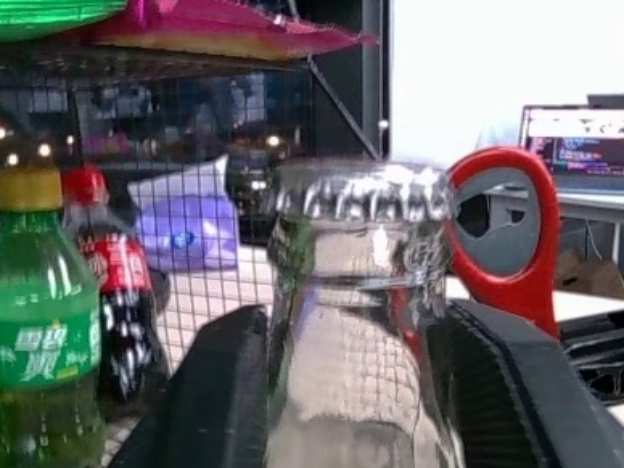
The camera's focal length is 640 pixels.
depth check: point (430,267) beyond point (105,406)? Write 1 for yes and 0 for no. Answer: 0
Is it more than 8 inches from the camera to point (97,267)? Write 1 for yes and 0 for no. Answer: 1
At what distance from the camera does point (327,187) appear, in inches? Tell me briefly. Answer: Approximately 3.5 inches.
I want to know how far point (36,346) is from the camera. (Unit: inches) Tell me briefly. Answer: Around 11.2 inches.
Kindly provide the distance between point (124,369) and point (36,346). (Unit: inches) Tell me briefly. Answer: 3.5 inches or so.
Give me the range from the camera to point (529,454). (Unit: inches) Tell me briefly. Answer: Estimated at 2.5 inches.
